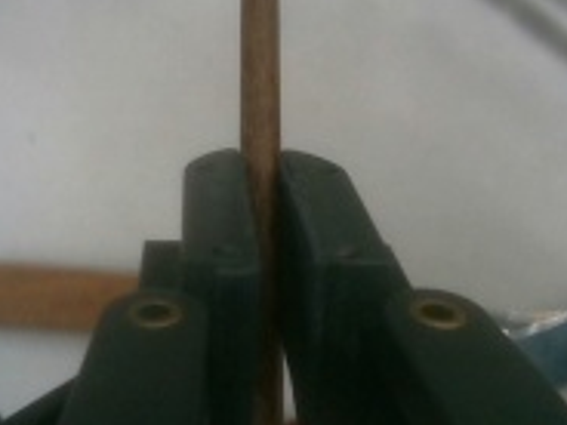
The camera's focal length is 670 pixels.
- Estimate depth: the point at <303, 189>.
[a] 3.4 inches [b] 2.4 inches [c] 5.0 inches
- a
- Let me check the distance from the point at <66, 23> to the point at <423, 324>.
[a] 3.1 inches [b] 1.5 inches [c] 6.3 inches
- c
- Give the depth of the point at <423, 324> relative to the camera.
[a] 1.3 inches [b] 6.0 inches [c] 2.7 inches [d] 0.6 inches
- c
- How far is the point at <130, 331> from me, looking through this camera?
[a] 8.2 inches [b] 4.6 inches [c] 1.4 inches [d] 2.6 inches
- d
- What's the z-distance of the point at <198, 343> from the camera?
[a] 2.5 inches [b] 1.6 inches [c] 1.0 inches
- a
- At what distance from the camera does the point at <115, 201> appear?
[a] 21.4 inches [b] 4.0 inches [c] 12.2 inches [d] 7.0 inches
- d
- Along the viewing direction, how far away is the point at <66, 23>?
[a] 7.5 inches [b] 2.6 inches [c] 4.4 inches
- a
